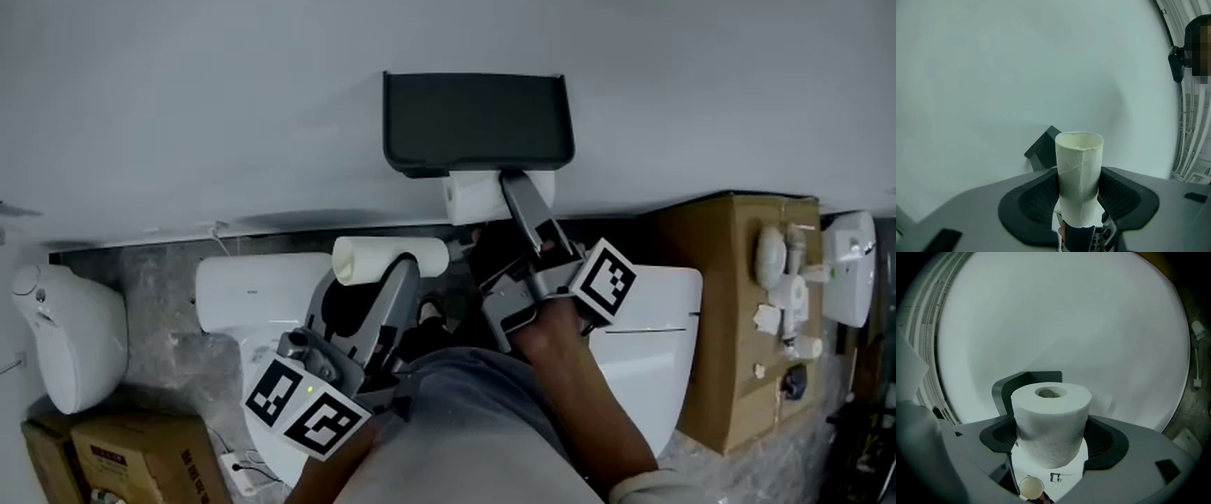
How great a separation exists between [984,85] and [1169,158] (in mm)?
2107

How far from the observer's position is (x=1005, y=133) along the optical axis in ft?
0.720

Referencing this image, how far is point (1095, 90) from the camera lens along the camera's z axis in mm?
264

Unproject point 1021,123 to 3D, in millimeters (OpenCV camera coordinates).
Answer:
(-70, -5, 226)

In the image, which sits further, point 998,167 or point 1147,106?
point 1147,106

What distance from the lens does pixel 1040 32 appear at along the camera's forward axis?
0.188 m

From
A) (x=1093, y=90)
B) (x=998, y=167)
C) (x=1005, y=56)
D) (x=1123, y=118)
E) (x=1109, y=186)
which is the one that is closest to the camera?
(x=1109, y=186)

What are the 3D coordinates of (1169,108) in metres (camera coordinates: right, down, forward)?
(1.061, -0.159, 0.558)

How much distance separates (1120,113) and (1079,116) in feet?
0.595

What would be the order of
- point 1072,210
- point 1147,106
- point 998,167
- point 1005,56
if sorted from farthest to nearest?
point 1147,106
point 998,167
point 1005,56
point 1072,210

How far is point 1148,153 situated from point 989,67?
0.895m

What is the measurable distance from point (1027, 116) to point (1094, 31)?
31.5 centimetres

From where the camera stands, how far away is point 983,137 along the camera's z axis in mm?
207

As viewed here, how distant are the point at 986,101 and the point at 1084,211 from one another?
239mm

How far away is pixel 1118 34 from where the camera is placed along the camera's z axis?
244 mm

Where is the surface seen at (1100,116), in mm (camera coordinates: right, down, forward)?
(145, -28, 290)

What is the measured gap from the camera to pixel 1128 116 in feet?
1.109

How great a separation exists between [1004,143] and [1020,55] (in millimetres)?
190

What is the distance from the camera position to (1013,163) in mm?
237

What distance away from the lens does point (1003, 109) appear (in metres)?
0.209

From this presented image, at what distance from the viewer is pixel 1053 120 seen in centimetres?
24.7

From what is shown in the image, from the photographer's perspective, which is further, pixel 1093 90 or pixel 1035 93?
pixel 1093 90

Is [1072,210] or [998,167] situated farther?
[998,167]
